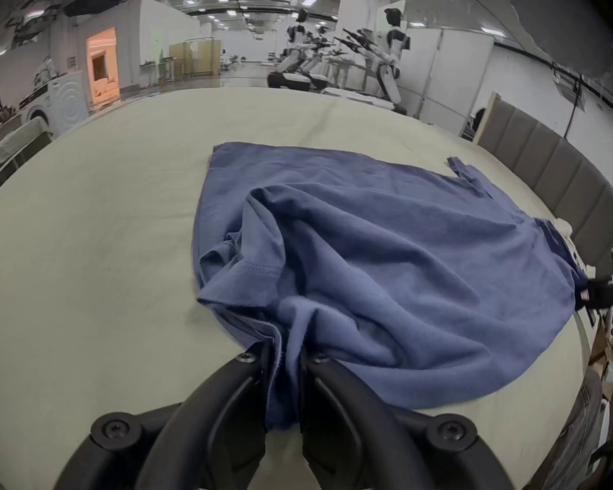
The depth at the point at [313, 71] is 372 centimetres.
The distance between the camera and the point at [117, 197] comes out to 16 centimetres.
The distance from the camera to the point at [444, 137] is 71 centimetres.
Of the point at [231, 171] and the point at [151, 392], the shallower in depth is the point at [151, 392].
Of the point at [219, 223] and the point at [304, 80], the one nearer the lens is the point at [219, 223].
